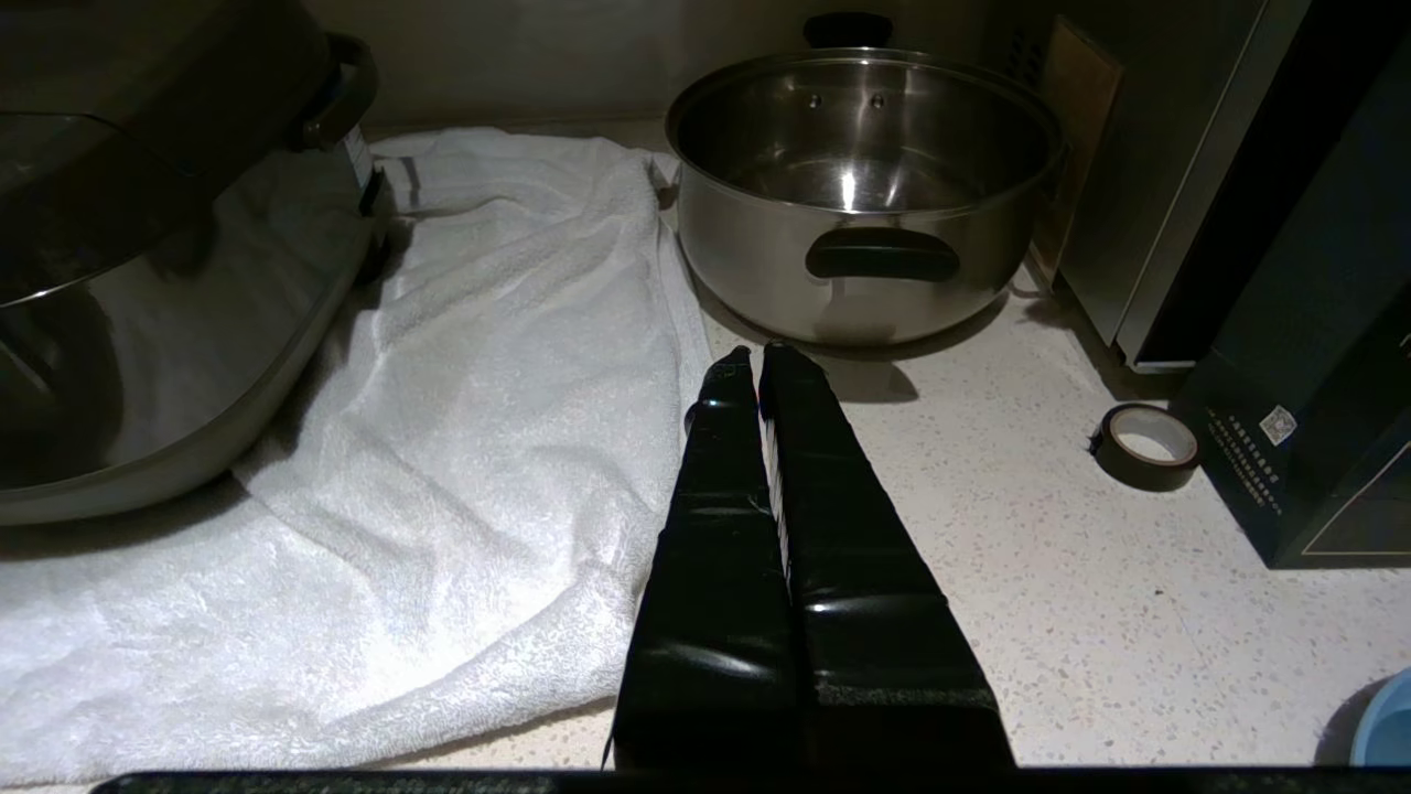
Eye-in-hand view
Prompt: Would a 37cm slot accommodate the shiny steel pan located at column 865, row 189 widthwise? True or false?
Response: true

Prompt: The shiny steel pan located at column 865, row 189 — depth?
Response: That's 0.556m.

